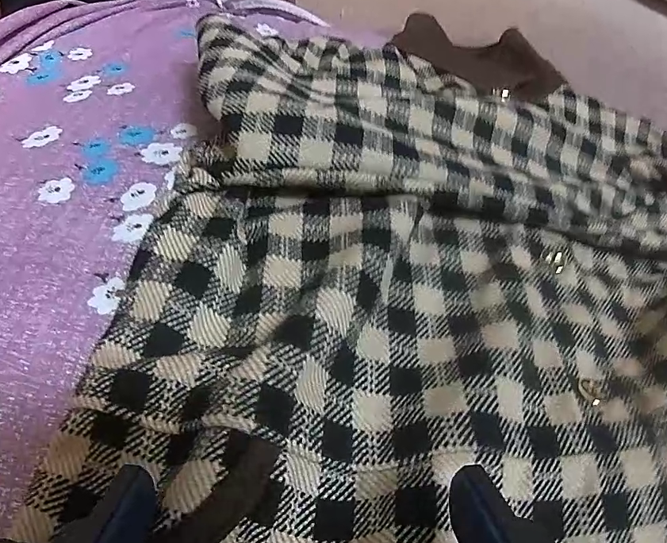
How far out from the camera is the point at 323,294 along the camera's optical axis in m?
0.176

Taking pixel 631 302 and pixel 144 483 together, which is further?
pixel 631 302

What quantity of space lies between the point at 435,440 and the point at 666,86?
26.57 inches

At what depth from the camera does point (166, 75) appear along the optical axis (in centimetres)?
34.3

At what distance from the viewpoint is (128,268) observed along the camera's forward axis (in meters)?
0.200

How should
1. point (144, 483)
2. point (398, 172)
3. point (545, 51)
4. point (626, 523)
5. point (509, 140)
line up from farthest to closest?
point (545, 51) → point (509, 140) → point (398, 172) → point (626, 523) → point (144, 483)

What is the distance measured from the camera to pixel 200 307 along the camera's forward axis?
0.178 meters

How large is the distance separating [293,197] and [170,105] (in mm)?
141

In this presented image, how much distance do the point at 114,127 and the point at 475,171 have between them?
0.217 meters

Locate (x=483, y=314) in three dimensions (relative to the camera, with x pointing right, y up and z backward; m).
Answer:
(0.063, -0.017, -0.199)

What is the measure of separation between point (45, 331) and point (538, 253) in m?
0.235

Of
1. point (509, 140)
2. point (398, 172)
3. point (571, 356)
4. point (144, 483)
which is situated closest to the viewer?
point (144, 483)

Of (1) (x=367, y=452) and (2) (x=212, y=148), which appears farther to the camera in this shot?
(2) (x=212, y=148)

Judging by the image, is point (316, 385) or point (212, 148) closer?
point (316, 385)

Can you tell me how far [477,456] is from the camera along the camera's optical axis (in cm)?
14.4

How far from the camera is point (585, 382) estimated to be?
0.597ft

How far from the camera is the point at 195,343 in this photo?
0.550ft

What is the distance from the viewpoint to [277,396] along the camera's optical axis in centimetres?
14.2

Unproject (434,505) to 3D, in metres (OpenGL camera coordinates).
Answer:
(0.031, -0.067, -0.130)

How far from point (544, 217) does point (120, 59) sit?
13.46 inches

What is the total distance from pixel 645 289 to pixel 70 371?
0.293 m

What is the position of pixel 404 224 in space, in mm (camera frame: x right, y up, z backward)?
(32, 22, -218)

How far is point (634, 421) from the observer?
16.1 cm
